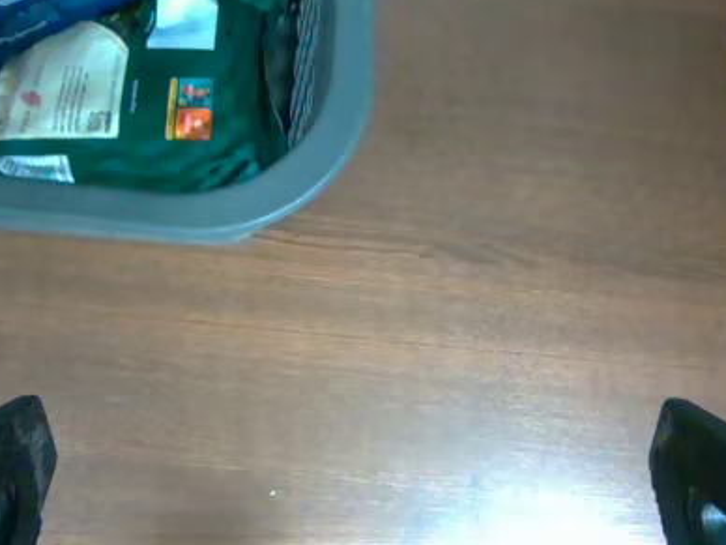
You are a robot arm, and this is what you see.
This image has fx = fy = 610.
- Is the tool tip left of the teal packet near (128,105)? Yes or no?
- no
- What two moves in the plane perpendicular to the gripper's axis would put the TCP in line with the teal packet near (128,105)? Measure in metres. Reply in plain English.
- The alignment correction needed for the teal packet near (128,105) in the tool frame is 0.148 m to the left and 0.032 m down.
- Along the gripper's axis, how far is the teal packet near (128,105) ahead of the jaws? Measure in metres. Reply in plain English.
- Moving straight along its axis, the tool tip reaches the level of the teal packet near (128,105) after 0.311 m.
